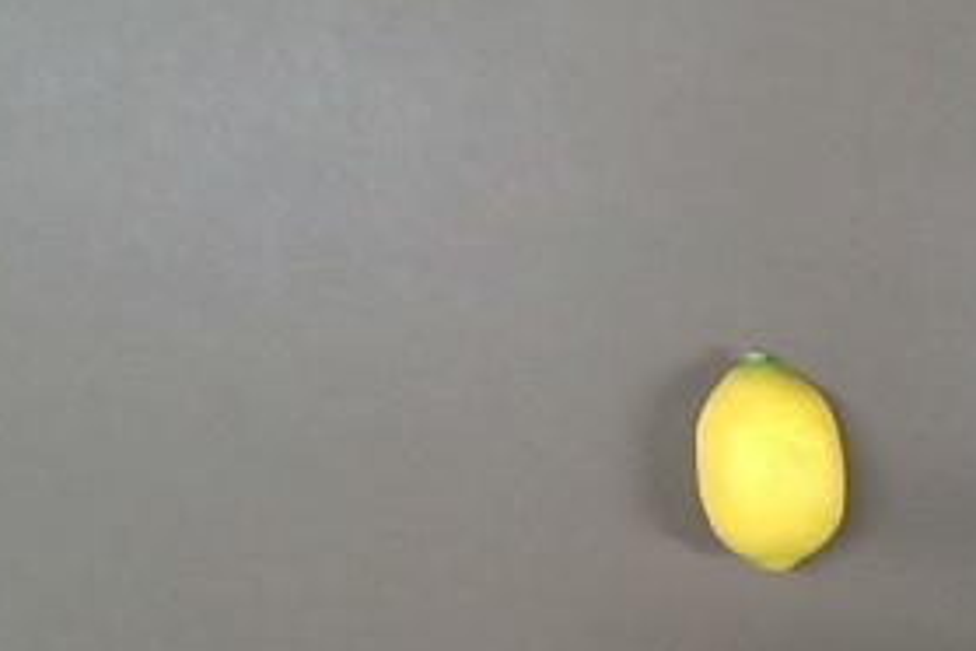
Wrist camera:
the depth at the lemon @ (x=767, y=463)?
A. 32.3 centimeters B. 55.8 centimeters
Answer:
B.
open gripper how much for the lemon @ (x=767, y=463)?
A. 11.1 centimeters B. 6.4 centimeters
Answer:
B.
